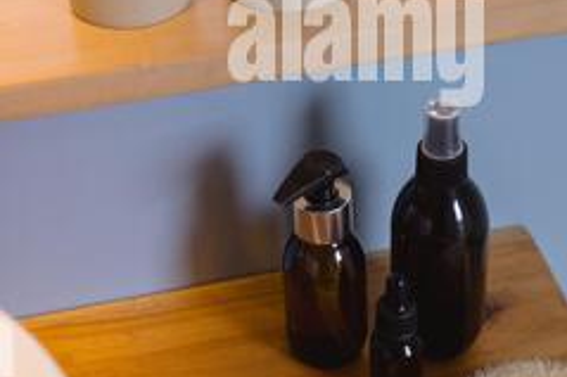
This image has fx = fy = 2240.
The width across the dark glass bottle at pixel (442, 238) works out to 0.06 metres.
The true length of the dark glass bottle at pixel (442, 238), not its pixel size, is 0.15 metres.
